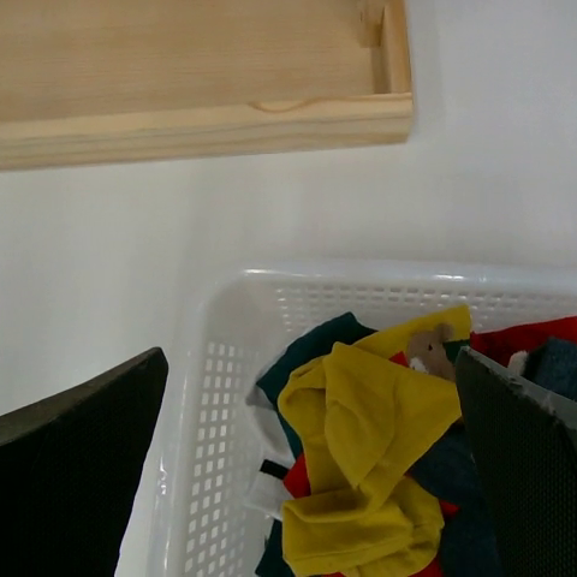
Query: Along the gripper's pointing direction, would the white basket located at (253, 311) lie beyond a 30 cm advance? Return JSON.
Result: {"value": false}
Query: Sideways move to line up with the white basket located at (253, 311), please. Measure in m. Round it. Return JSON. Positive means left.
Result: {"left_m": 0.04}
